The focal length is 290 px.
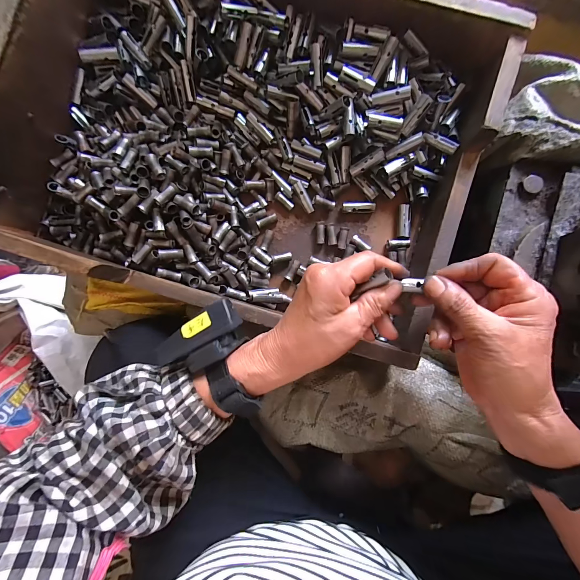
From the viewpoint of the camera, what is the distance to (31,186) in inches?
12.24

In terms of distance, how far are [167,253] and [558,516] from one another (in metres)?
0.400

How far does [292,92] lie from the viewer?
30.3cm

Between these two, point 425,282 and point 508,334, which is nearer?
point 508,334

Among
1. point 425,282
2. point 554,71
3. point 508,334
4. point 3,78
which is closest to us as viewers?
point 508,334

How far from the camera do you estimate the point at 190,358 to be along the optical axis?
23.1cm

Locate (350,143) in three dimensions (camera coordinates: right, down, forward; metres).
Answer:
(0.066, -0.159, 0.312)

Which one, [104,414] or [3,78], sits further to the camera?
[3,78]

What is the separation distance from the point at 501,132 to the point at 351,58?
0.576 ft

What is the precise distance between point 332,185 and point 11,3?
0.325m

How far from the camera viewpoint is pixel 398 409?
31.8 centimetres

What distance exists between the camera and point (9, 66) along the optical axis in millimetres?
258

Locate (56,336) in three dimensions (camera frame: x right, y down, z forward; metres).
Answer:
(-0.404, 0.081, 0.499)

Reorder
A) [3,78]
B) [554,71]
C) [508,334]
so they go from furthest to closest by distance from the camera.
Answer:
1. [554,71]
2. [3,78]
3. [508,334]

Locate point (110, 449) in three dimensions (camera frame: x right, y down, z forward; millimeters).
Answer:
(-139, 124, 223)

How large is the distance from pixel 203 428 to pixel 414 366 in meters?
0.197

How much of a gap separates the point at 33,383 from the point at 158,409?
55.4cm

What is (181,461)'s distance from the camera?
9.03 inches

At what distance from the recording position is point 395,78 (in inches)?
11.26

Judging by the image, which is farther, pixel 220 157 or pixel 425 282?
pixel 220 157

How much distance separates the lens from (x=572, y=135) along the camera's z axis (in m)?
0.273

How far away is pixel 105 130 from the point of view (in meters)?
0.324

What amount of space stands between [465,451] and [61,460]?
1.263 ft
